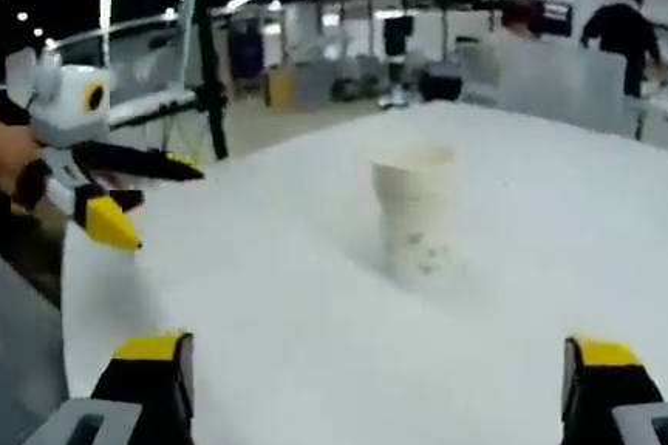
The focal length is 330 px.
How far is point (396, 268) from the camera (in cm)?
30.0
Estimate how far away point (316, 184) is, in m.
0.512
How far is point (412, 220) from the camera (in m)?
0.263
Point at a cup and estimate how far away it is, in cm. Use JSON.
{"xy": [413, 175], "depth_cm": 24.4}
